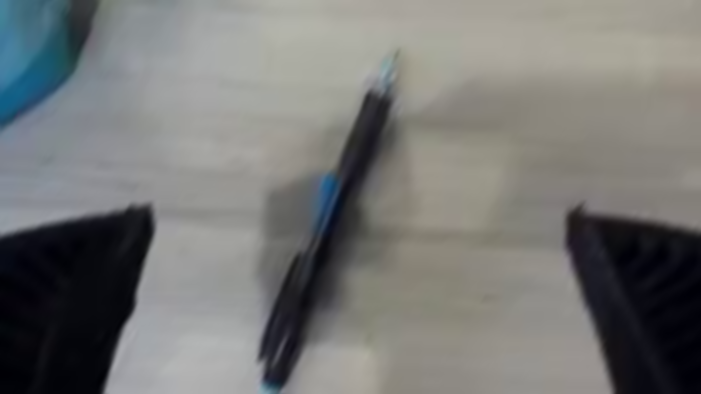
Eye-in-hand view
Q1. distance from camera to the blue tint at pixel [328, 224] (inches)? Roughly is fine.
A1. about 15 in

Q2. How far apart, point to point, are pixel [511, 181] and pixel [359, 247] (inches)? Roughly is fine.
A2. about 3 in

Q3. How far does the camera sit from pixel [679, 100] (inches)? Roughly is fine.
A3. about 15 in

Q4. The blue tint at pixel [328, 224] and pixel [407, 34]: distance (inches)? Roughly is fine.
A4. about 3 in

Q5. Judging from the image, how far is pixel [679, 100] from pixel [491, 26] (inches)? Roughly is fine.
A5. about 3 in

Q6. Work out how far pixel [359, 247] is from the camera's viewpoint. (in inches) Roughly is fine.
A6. about 15 in

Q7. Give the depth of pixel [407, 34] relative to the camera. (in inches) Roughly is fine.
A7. about 15 in

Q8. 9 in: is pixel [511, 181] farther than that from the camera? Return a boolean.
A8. true

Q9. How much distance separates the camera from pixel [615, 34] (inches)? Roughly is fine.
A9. about 15 in

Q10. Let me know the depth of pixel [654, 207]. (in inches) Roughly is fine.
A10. about 15 in

